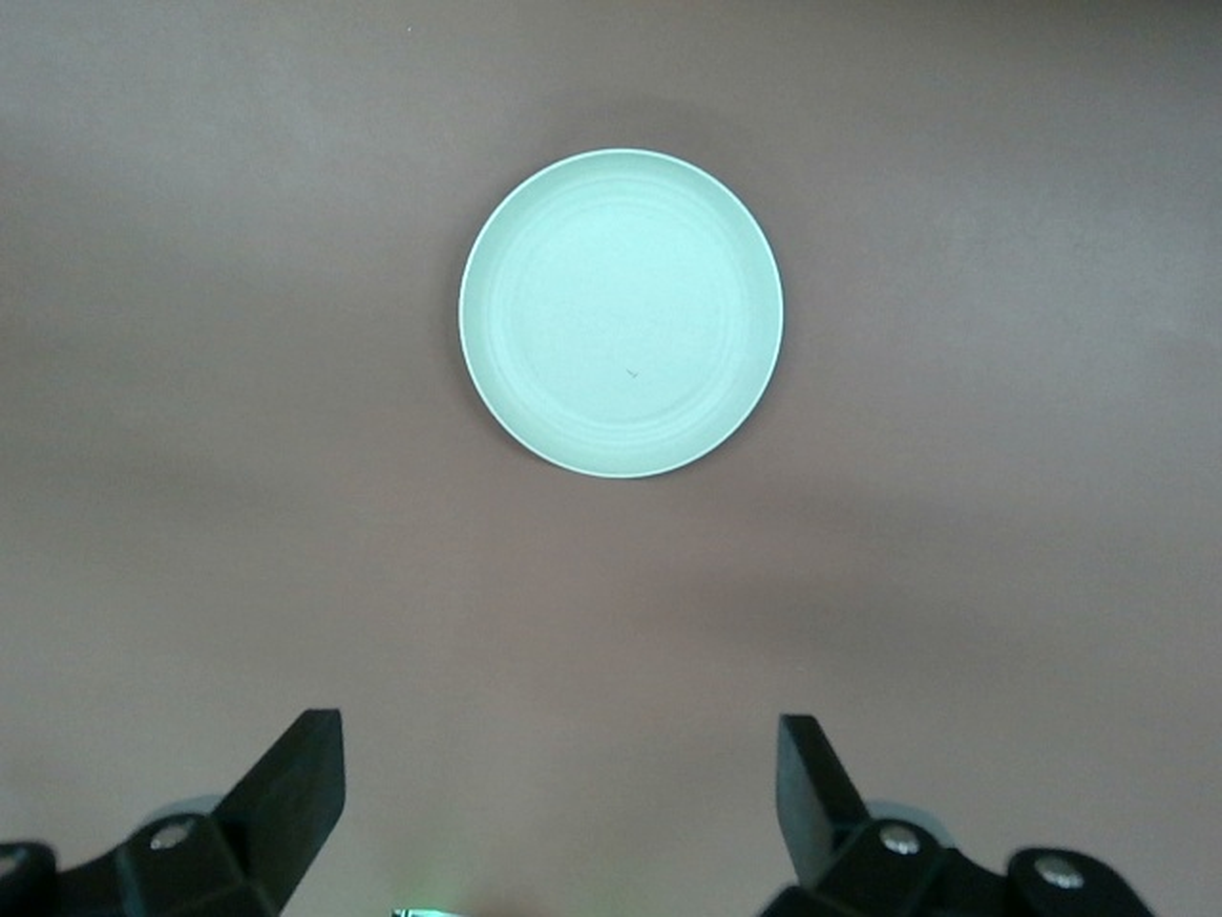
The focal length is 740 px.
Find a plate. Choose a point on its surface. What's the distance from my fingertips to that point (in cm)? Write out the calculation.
Where the fingertips would meet: pixel (567, 730), depth: about 16.4 cm
Plate: pixel (621, 310), depth: about 52.5 cm
Ahead = object depth - fingertip depth = 52.5 - 16.4 = 36.1 cm
Right of the fingertips: about 1.5 cm
Down from the fingertips: about -16.7 cm
Distance = sqrt(ahead^2 + right^2 + down^2) = sqrt(36.1^2 + 1.5^2 + (-16.7)^2) = 39.8 cm
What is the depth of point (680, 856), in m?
0.63
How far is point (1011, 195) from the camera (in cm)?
51.6
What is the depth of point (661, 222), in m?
0.51
